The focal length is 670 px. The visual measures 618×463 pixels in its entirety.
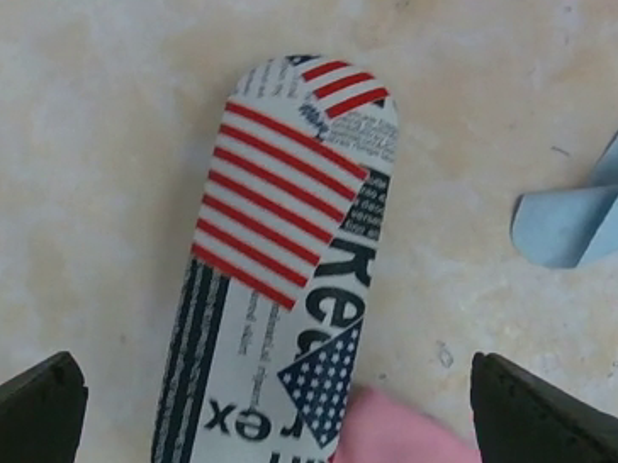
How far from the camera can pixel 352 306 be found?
20.8 cm

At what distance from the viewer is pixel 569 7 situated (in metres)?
0.27

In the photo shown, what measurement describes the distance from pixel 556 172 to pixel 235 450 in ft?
0.53

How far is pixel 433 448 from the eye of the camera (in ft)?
0.74

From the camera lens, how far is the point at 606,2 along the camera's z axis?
27.2cm

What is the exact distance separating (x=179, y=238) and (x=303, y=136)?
62 millimetres

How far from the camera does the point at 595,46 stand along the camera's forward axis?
0.27 metres

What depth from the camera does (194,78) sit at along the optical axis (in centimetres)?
24.9

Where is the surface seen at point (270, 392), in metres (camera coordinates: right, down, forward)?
(-0.012, 0.050, 0.201)

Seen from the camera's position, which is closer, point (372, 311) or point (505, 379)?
point (505, 379)

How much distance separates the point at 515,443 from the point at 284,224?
4.22 inches

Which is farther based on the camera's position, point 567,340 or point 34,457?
point 567,340

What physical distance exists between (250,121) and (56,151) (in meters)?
0.07

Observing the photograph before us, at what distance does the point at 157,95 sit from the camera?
246 mm

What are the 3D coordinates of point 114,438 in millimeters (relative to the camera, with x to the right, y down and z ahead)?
(-70, 74, 229)

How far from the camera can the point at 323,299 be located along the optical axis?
20.5 centimetres

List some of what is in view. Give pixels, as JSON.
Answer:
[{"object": "glasses case", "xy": [274, 297]}]
